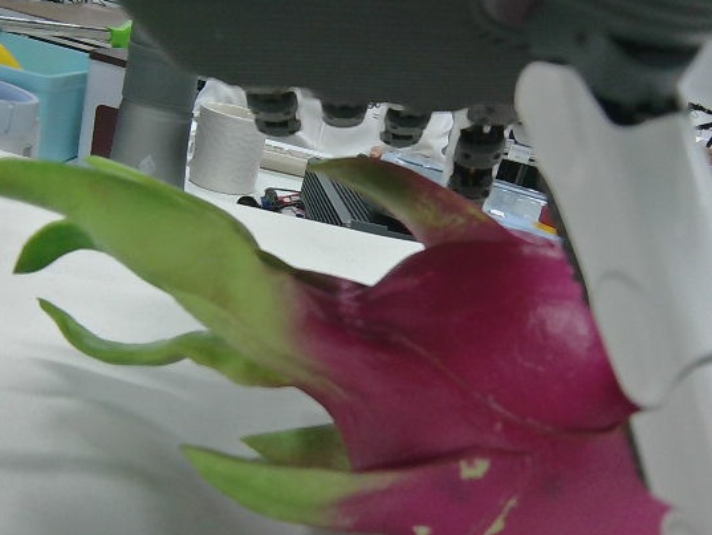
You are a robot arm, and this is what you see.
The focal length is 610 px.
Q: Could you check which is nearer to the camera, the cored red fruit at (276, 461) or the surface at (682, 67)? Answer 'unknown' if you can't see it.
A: unknown
Q: Locate the fruit and estimate the distance from the camera (mm). Answer 'unknown' if you can't see it.
A: (479, 375), 114 mm
